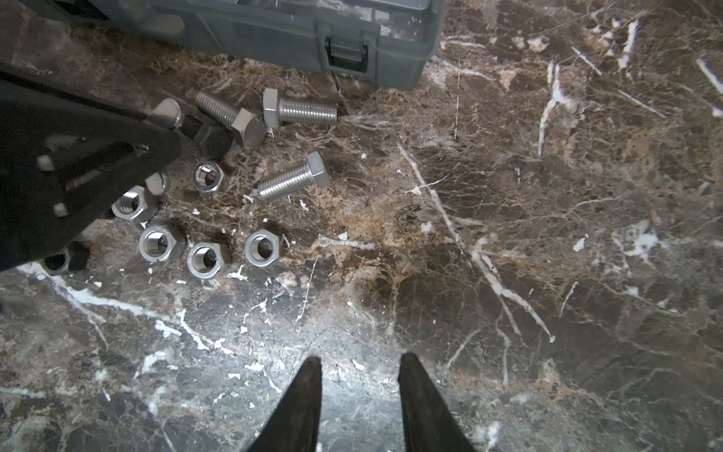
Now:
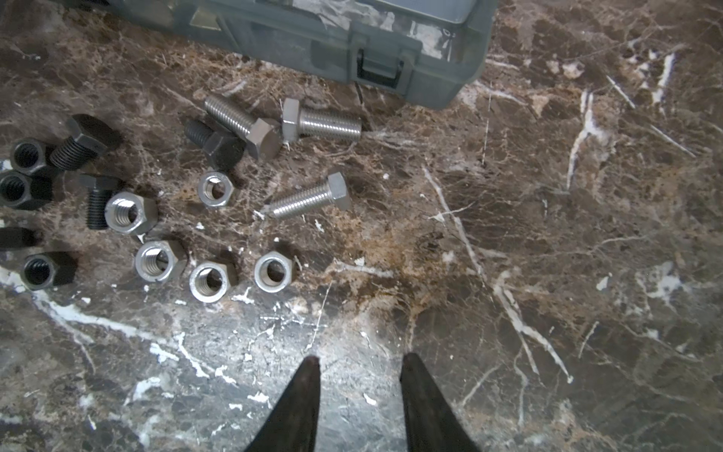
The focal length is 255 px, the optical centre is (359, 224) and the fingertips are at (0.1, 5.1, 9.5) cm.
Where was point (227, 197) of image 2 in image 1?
[218, 183]
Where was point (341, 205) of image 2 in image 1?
[321, 183]
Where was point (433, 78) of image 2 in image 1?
[396, 58]
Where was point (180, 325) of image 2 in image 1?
[181, 303]
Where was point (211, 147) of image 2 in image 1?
[201, 137]
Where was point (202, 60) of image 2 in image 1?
[192, 62]
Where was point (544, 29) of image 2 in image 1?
[507, 8]
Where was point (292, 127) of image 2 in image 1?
[272, 114]
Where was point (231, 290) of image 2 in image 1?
[225, 268]
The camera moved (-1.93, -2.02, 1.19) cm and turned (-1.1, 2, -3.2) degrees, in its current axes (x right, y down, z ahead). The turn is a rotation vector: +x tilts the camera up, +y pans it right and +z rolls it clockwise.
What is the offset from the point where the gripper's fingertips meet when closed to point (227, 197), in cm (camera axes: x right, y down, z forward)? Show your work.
Match in image 1: (218, 183)
Lens distortion: small
Without the rotation = (218, 183) rotated by (1.1, -2, 3.2) degrees = (208, 169)
Shift in y = 169 - 197 = -28 px
Pixels from centre = 169 - 224 = -55 px
Depth = (focal length * move down - pixels from centre * move ahead) / shift = (255 * (-2.02) - (-55) * 1.19) / (-28) = (-515.1 - (-65.45)) / (-28) = -449.65 / (-28) = 16.1 cm
Right of the camera = (x - centre x) * depth / focal length = (227 - 359) * 16.1 / 255 = -8.3 cm
Down from the camera = (y - centre y) * depth / focal length = (197 - 224) * 16.1 / 255 = -1.7 cm
From the fingertips = (right, down, depth) - fingertips = (-8.3, -1.7, 16.1) - (0.1, 5.1, 9.5) = (-8.4, -6.8, 6.6) cm
If I closed now, would that point be between the fingertips? no
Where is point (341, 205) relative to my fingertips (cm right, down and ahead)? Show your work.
Match in image 1: (321, 183)
Lens distortion: small
Without the rotation = (321, 183) rotated by (1.1, -2, 3.2) degrees = (314, 175)
Shift in y = 175 - 205 = -30 px
Pixels from centre = 175 - 224 = -49 px
Depth = (focal length * move down - pixels from centre * move ahead) / shift = (255 * (-2.02) - (-49) * 1.19) / (-30) = (-515.1 - (-58.31)) / (-30) = -456.79 / (-30) = 15.2 cm
Right of the camera = (x - centre x) * depth / focal length = (341 - 359) * 15.2 / 255 = -1.1 cm
Down from the camera = (y - centre y) * depth / focal length = (205 - 224) * 15.2 / 255 = -1.1 cm
From the fingertips = (right, down, depth) - fingertips = (-1.1, -1.1, 15.2) - (0.1, 5.1, 9.5) = (-1.2, -6.2, 5.7) cm
If I closed now, would that point be between the fingertips? no
